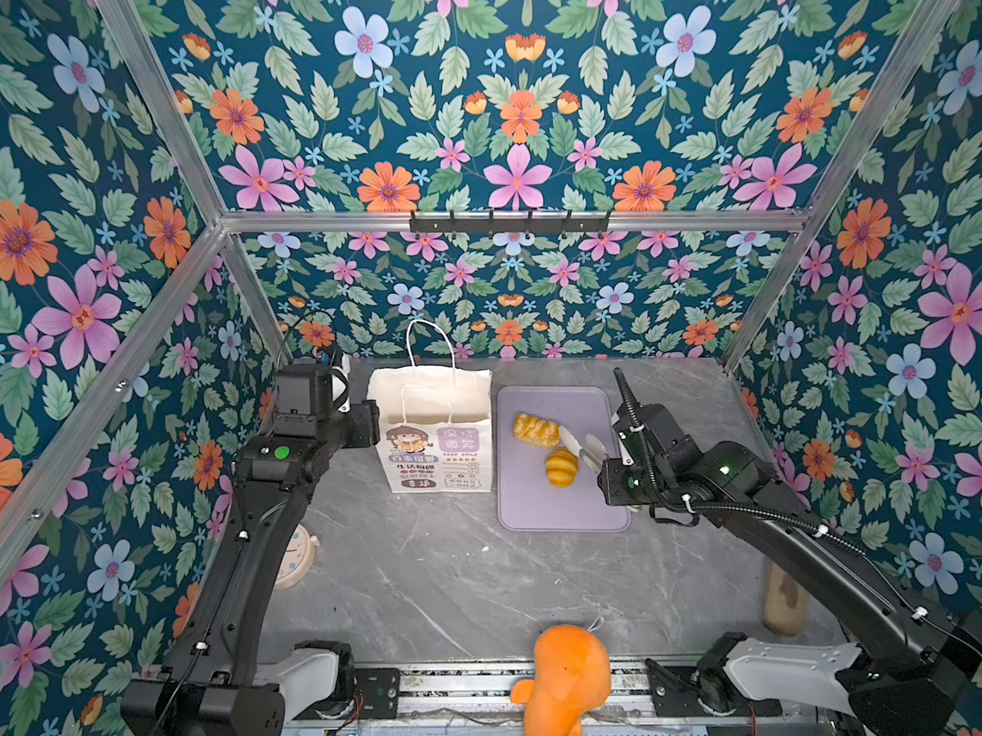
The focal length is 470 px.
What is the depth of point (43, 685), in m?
0.605
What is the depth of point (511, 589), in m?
0.869
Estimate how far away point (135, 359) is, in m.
0.713
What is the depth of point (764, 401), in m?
1.136
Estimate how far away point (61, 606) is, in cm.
63.1
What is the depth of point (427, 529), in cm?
94.5
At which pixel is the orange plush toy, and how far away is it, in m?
(573, 666), 0.699 m
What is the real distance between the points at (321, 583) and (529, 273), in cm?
78.2
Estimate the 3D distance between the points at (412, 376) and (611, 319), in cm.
57.3
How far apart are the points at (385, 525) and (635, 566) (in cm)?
50.0
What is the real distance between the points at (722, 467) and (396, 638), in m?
0.624
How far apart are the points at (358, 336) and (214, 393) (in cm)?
36.5
